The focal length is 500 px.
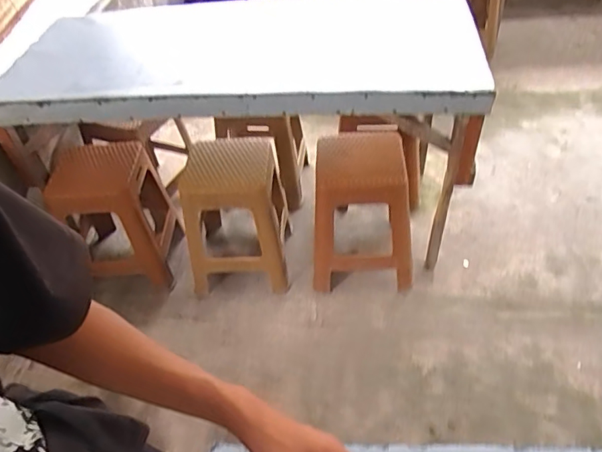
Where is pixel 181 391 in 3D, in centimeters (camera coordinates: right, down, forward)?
(-11.2, 15.5, 47.1)

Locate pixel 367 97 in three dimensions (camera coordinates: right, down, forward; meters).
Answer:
(0.184, -0.357, 1.400)

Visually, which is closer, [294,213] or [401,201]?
[401,201]

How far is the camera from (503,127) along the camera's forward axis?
2.494m

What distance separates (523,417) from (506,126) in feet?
5.005

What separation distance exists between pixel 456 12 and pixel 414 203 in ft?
2.508

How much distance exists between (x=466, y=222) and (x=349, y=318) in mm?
699

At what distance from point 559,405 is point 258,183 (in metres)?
1.129

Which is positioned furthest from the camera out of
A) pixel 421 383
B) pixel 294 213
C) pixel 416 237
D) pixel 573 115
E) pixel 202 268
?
pixel 573 115

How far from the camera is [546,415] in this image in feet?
4.833

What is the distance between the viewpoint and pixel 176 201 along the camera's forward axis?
209.1 centimetres

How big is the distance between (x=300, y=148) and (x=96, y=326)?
1927 mm

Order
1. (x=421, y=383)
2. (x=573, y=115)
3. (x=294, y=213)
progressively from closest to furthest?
(x=421, y=383) < (x=294, y=213) < (x=573, y=115)

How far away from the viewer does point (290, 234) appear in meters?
2.160

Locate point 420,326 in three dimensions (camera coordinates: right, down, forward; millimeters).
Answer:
(414, 348, 1742)

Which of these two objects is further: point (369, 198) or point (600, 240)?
point (600, 240)

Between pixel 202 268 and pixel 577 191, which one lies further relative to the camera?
pixel 577 191

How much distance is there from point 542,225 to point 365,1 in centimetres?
114.8

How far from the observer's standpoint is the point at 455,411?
5.030ft

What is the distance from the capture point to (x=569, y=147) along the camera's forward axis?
7.982 feet

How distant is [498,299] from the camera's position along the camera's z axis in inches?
70.06

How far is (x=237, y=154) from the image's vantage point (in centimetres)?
182.3

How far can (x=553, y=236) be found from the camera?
2.021 m
